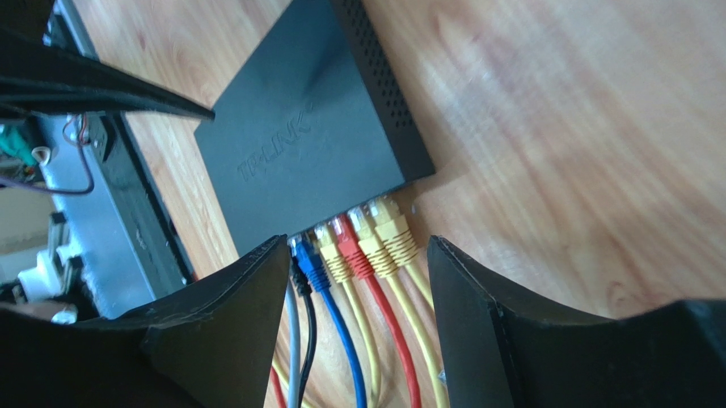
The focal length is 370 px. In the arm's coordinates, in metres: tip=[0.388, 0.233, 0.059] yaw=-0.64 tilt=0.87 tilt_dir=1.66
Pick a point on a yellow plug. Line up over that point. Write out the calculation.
Yellow plug: at (336, 264)
Spot straight below the gripper: (395, 226)
Gap right in the picture ≈ -0.038 m
Gap up in the picture ≈ -0.029 m
Picture right, in the arm's axes = (cos(yaw), sin(yaw)) = (cos(-0.64), sin(-0.64)) = (0.802, -0.597)
Picture up, in the arm's axes = (-sin(yaw), cos(yaw)) = (0.597, 0.802)
Move = gap right * picture right + gap up * picture up = -0.038 * (0.802, -0.597) + (-0.029) * (0.597, 0.802) = (-0.048, -0.001) m
Goal = tip + move = (0.388, 0.233) + (-0.048, -0.001) = (0.340, 0.232) m
Length of the move = sqrt((-0.048)^2 + (-0.001)^2) = 0.048 m
Lined up before moving (within 0.02 m)? 0.048 >= 0.02, so no
